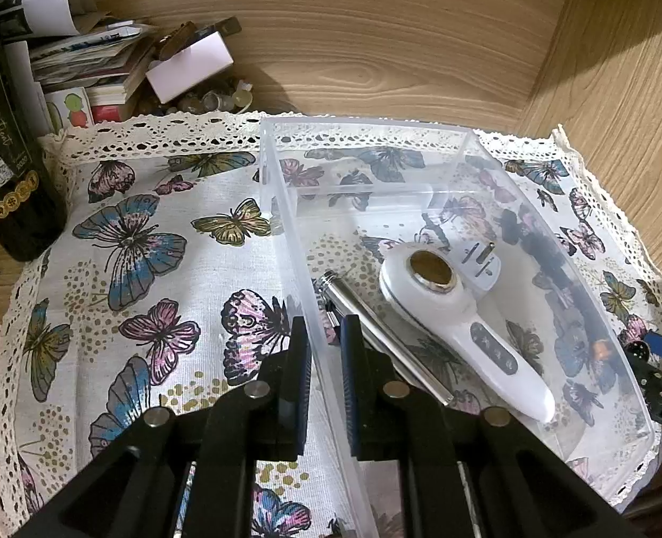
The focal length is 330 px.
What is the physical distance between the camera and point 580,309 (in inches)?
6.09

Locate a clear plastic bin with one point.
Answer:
[274,177]

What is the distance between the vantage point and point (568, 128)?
0.333 m

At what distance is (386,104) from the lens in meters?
0.369

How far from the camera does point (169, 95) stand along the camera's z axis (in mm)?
223

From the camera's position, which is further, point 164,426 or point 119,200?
point 119,200

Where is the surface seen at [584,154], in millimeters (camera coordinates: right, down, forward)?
(340, -144, 319)

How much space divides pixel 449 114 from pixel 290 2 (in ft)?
0.861

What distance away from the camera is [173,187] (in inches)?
8.98

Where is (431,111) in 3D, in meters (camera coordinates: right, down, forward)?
(0.137, -0.211, 0.391)

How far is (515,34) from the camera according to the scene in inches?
11.88

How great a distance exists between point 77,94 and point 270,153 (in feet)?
0.561

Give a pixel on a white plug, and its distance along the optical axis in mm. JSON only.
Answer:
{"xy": [484, 267], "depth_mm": 203}

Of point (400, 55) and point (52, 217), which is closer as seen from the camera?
point (52, 217)

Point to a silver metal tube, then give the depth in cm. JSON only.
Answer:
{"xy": [381, 331], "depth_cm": 18.0}

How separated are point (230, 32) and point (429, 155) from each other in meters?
0.223

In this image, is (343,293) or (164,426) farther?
(343,293)

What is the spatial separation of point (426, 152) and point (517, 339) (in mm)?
157

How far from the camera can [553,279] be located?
17.3cm

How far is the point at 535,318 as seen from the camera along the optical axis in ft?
0.655

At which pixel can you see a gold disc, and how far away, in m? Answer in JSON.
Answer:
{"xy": [431, 268], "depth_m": 0.181}
